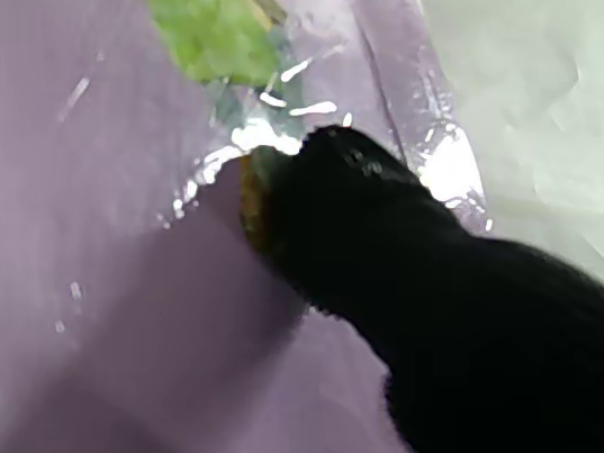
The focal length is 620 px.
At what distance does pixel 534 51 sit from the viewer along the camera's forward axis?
25.97 inches

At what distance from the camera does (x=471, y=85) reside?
2.046 ft

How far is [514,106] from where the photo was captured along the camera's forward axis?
2.117ft

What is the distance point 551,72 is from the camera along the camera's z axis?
66.6 centimetres

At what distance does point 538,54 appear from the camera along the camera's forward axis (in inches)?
26.02

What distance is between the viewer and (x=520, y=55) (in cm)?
65.1

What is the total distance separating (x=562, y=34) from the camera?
26.68 inches
